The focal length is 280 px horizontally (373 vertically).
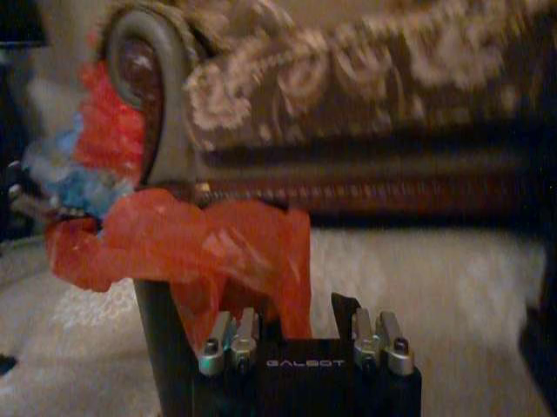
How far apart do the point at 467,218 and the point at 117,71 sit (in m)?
1.223

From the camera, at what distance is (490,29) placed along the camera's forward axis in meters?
0.617

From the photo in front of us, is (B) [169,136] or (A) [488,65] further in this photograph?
(B) [169,136]

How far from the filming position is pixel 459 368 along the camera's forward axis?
49.0 cm

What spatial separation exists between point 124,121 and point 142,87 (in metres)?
0.310

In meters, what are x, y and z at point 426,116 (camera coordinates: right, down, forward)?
(0.346, -0.174, 0.669)

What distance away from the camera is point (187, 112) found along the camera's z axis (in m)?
0.863

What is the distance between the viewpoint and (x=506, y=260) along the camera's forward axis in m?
0.714

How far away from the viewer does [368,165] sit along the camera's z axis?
0.830 metres

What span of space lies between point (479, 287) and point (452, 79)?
366 mm

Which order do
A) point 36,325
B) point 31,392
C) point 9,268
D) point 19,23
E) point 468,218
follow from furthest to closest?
point 19,23, point 9,268, point 468,218, point 36,325, point 31,392

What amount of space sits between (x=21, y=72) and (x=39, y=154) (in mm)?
1181

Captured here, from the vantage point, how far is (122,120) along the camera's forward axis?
120.0cm

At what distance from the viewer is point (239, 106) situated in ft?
2.646

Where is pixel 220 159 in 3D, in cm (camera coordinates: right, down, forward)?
(-20.4, -13.9, 96.0)

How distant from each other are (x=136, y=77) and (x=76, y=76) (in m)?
1.502

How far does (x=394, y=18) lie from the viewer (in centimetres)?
68.3

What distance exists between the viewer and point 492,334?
1.764ft

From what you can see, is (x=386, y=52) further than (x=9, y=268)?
No

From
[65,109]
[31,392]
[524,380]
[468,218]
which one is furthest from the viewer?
[65,109]

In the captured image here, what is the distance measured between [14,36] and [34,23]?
0.154 metres

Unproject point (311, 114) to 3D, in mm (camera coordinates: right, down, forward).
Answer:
(81, -199, 751)

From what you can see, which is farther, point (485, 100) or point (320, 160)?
point (320, 160)
